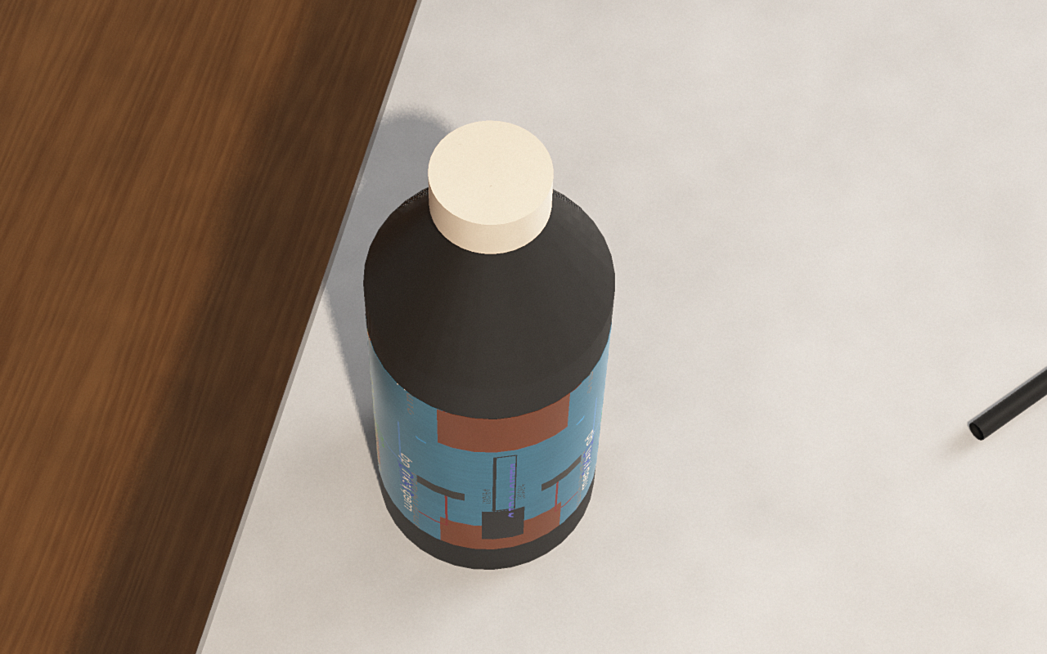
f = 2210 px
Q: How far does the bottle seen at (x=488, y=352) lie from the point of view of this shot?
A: 550 mm.
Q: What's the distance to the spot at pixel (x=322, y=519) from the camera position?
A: 660 mm.
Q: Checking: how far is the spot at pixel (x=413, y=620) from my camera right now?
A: 644 mm.
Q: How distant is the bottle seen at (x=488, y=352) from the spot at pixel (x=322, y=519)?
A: 132 mm.
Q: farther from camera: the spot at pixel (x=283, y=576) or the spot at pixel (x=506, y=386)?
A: The spot at pixel (x=283, y=576).
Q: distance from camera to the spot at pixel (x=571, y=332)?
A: 556 mm.
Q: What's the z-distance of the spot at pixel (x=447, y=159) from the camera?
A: 530 mm.
